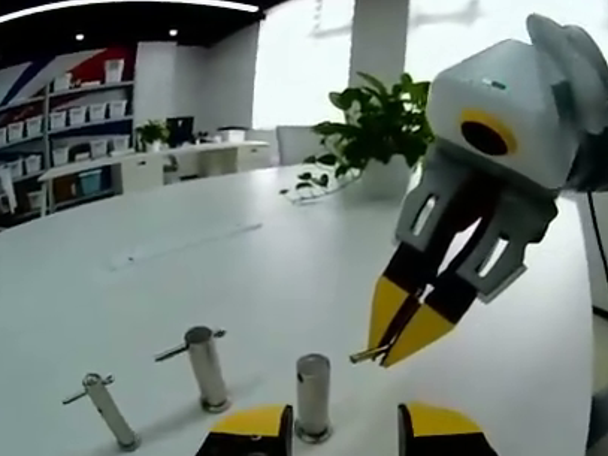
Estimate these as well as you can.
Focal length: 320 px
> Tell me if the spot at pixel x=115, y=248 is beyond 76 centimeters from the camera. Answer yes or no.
No.
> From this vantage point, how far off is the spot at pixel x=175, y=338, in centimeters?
Along the camera's viewing axis, the spot at pixel x=175, y=338 is 27.6 centimeters out.
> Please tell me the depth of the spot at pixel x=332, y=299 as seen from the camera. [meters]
Along the camera's viewing axis, the spot at pixel x=332, y=299 is 0.350 meters out.
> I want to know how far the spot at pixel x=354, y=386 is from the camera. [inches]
The spot at pixel x=354, y=386 appears at a camera distance of 8.8 inches.
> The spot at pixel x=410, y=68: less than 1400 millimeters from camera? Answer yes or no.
No.
